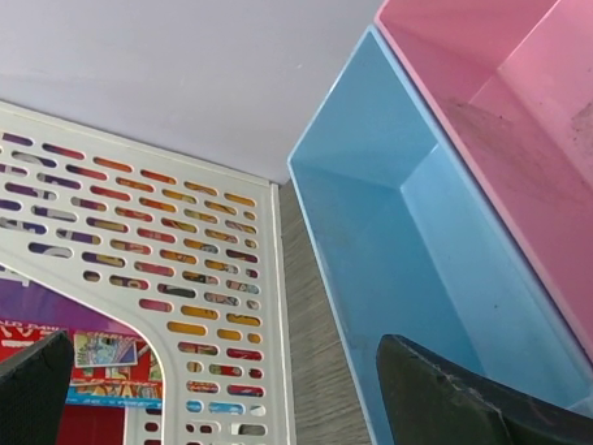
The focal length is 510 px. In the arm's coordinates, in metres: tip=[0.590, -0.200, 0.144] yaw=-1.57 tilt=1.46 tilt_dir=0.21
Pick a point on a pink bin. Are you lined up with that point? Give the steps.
Pink bin: at (532, 60)
Spot straight below the gripper: (507, 391)
Gap right in the image ≈ 0.052 m
Gap up in the image ≈ 0.132 m
Image right, in the arm's axes = (cos(yaw), sin(yaw)) = (cos(-1.57), sin(-1.57)) = (0.001, -1.000)
Image up, in the arm's axes = (-sin(yaw), cos(yaw)) = (1.000, 0.001)
Move = gap right · image right + gap up · image up = 0.052 · (0.001, -1.000) + 0.132 · (1.000, 0.001) = (0.132, -0.052) m
Goal = tip + move = (0.590, -0.200) + (0.132, -0.052) = (0.722, -0.252) m
Distance to move = √(0.132² + (-0.052)²) = 0.142 m
Lined up (within 0.02 m)? 0.142 ≥ 0.02, so no
